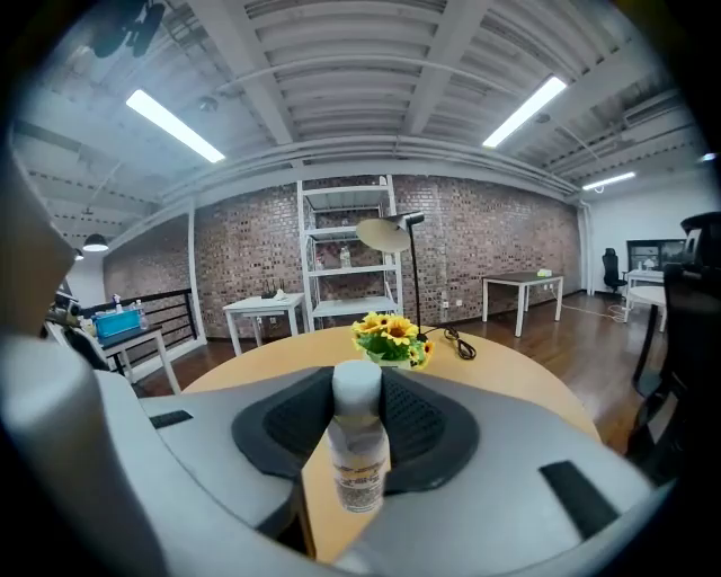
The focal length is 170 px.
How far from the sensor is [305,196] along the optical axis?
1688mm

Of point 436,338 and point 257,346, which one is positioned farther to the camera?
point 257,346

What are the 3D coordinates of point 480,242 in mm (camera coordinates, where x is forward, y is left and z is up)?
(2386, -2003, 645)

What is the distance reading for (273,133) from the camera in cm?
143.8

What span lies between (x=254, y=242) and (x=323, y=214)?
45.02 inches

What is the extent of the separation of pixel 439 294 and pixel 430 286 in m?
0.196

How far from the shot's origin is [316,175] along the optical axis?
2.231 metres

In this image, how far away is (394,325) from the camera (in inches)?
14.72

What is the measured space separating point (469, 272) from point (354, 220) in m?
1.949

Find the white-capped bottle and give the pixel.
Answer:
[358, 445]

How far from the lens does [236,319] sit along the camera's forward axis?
2385 millimetres

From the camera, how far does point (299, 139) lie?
187.8cm

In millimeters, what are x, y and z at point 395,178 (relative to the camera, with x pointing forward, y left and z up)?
(2298, -579, 1562)

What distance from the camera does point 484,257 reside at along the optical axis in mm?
2403

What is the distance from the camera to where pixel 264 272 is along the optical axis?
2.345 meters

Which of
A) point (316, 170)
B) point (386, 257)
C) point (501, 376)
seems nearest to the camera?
point (501, 376)

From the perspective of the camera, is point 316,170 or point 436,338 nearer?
point 436,338

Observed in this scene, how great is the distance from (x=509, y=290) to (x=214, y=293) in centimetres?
513.9
